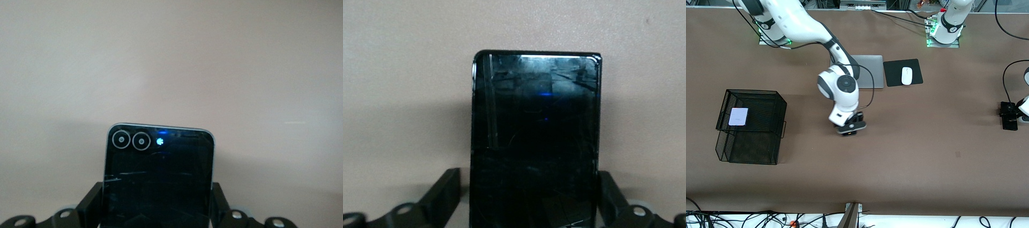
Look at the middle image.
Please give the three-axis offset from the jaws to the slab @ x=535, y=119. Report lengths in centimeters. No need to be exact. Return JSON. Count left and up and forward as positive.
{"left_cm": -1, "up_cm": 5, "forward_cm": -4}

